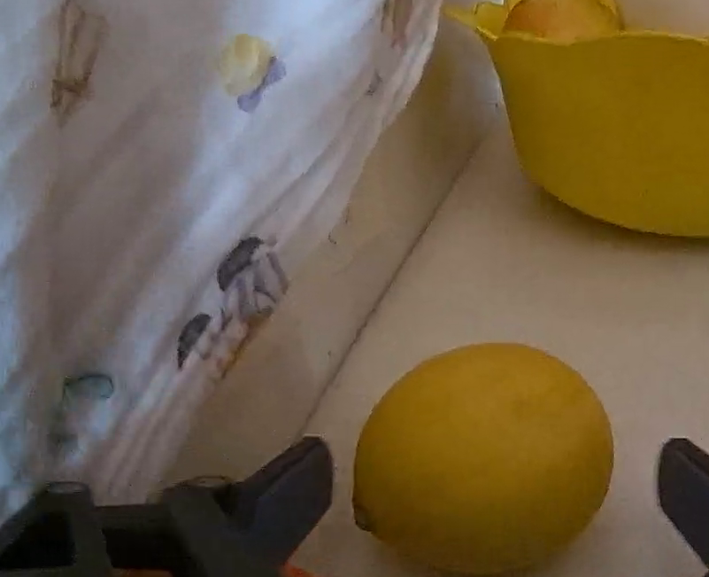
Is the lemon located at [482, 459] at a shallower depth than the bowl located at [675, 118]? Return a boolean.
True
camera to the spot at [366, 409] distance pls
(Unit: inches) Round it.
8 in.
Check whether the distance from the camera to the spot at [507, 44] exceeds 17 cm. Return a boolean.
True
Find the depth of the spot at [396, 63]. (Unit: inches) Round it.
7 in.
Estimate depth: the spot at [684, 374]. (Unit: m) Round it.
0.19 m.
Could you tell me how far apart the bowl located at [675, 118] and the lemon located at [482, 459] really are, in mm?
154 mm.
